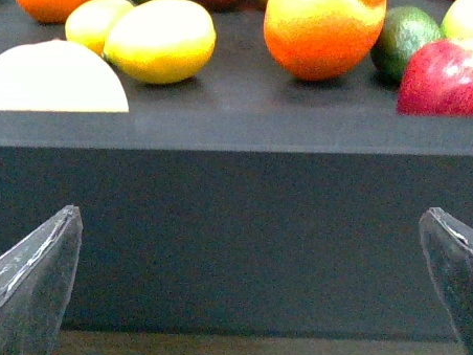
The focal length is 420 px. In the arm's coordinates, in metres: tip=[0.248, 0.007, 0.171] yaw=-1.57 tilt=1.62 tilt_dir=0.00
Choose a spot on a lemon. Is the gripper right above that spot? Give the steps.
Lemon: pixel (161, 39)
Spot straight below the gripper: below the picture
Gap right in the picture ≈ -0.046 m
Gap up in the picture ≈ 0.221 m
Picture right, in the arm's axes = (cos(yaw), sin(yaw)) = (cos(-1.57), sin(-1.57)) = (0.001, -1.000)
Picture up, in the arm's axes = (-sin(yaw), cos(yaw)) = (1.000, 0.001)
Move = gap right × picture right + gap up × picture up = -0.046 × (0.001, -1.000) + 0.221 × (1.000, 0.001) = (0.221, 0.046) m
Target = tip + move = (0.248, 0.007) + (0.221, 0.046) = (0.469, 0.053) m
Length of the move = √(0.221² + 0.046²) = 0.226 m
Lined up (within 0.02 m)? 0.226 ≥ 0.02, so no
